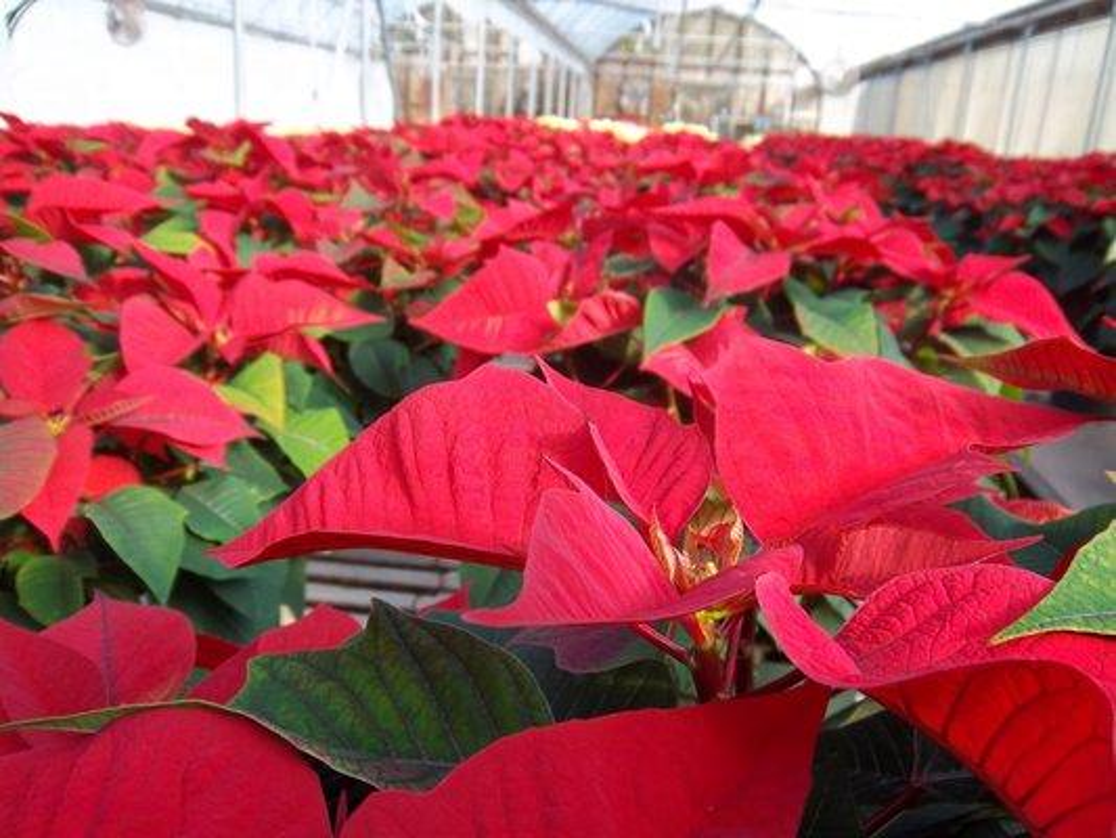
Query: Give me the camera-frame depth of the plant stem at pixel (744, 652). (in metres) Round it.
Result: approx. 0.43 m
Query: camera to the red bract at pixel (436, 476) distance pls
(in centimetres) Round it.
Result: approx. 39 cm
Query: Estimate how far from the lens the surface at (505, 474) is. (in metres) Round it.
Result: approx. 0.39 m
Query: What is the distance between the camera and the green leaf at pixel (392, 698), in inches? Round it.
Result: approx. 15 in
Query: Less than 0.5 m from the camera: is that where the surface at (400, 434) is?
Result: yes
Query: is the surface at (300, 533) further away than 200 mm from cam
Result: yes
